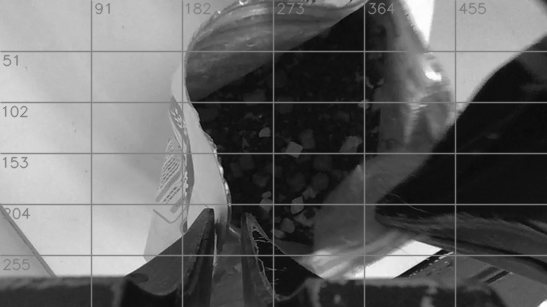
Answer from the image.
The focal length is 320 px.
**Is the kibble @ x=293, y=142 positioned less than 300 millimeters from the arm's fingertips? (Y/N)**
Y

